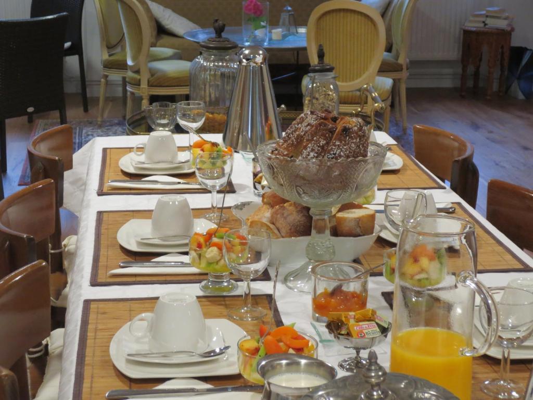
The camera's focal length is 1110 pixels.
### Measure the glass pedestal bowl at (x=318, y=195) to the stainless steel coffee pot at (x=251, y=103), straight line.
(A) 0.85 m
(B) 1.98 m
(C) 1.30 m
A

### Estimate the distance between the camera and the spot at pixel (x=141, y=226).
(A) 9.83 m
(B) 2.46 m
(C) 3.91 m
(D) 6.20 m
B

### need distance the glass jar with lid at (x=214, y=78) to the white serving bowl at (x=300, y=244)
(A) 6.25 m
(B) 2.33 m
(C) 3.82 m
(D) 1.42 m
D

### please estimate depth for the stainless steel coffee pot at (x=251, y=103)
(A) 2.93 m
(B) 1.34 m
A

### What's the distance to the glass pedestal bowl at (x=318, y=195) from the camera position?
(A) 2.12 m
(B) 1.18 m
A

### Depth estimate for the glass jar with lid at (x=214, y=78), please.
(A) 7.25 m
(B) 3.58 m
B

